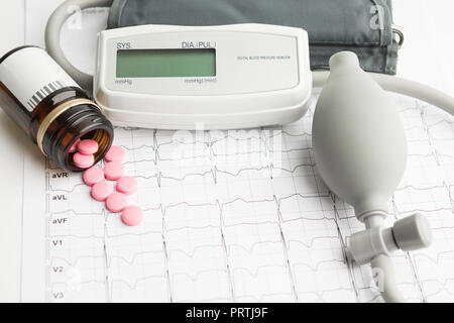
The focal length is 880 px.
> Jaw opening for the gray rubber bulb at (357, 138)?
0.051 metres
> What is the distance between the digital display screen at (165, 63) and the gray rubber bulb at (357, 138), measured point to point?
0.128 metres
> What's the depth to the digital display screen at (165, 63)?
0.538 metres
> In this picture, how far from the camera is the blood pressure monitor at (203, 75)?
0.535 metres
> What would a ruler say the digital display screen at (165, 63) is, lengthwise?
0.060 metres
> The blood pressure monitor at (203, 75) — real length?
0.131 metres
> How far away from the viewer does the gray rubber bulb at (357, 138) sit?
0.496 metres
